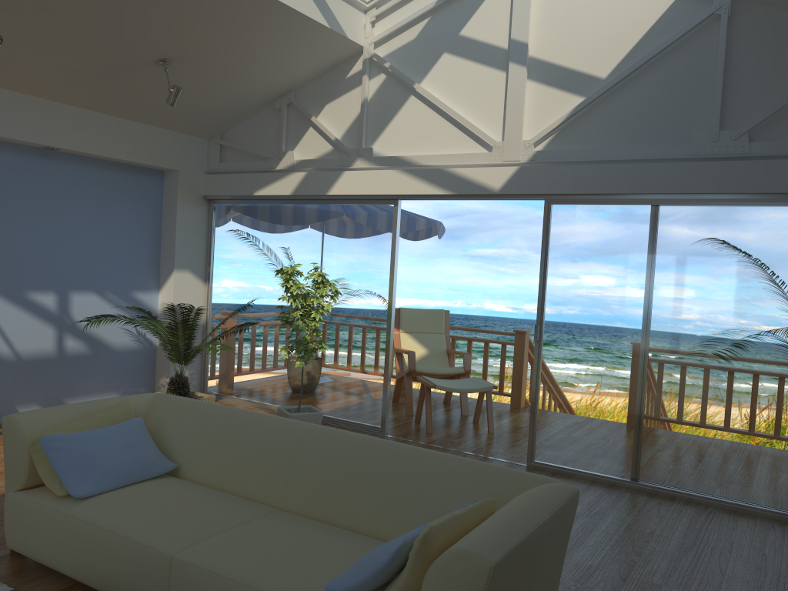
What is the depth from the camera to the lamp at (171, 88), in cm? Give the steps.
Edges: (165, 58), (174, 107)
True size parallel to the image plane ~ 37.8 cm
Size in the image = sqrt((174 - 165)**2 + (107 - 58)**2) = 50 px
Focal length ~ 680 px
Depth = focal length * true size / size in the image = 680 * 37.8 / 50 = 514.1 cm
